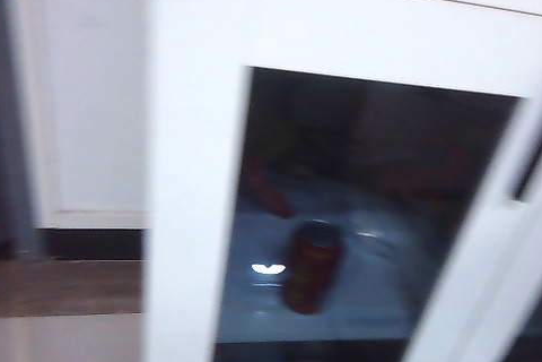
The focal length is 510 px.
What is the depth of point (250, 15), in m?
0.38
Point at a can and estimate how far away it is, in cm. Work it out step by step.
Location: (313, 267)
Opposite edges: (286, 261), (335, 273)
Size in the image = sqrt((335 - 286)^2 + (273 - 261)^2) = 50 px
Actual size: about 6.2 cm
Distance = focal length * actual size / size in the image = 510 * 6.2 / 50 = 63.2 cm
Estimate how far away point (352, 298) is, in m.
0.68
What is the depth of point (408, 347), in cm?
66.7
